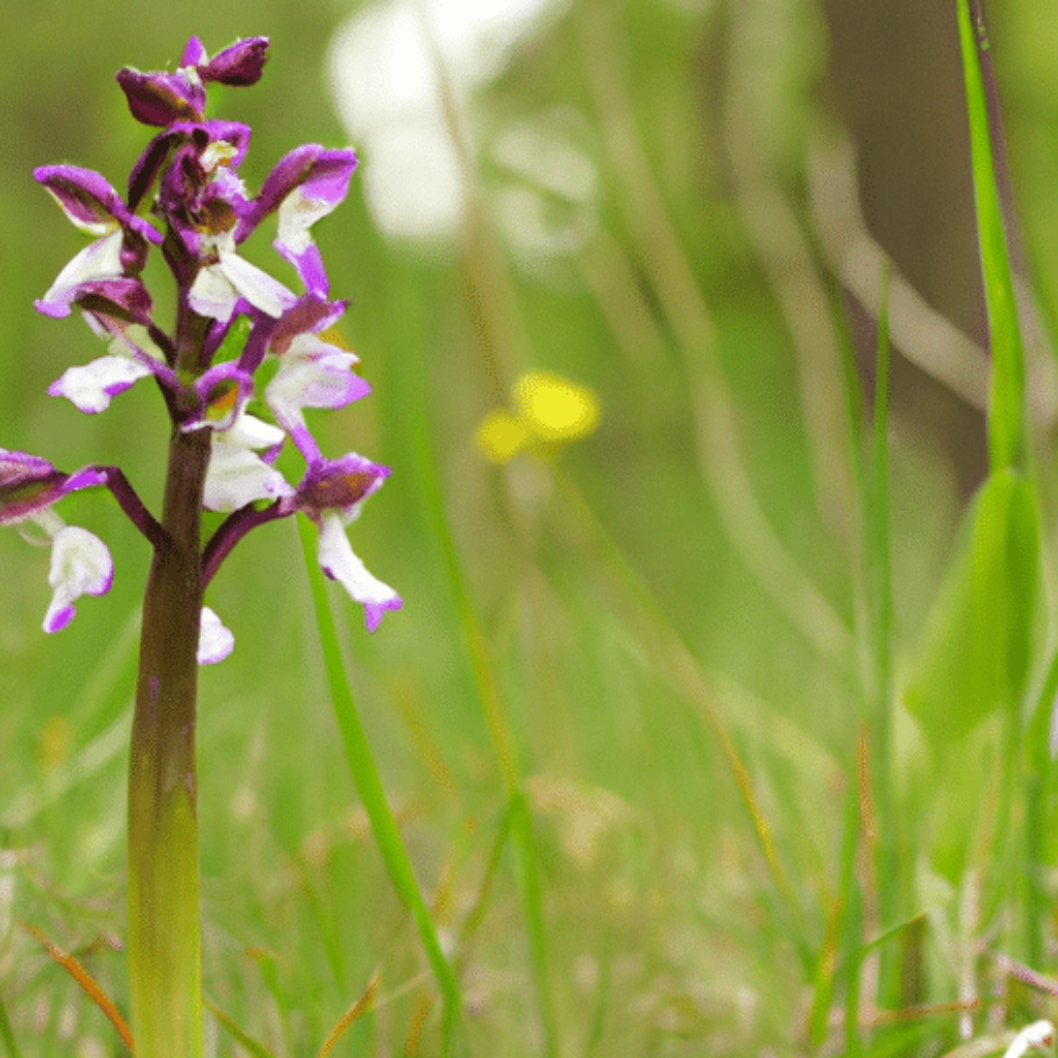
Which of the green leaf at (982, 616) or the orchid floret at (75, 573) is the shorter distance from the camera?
The orchid floret.
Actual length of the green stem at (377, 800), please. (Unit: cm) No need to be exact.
Approximately 6 centimeters.
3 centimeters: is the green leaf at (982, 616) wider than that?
Nope.
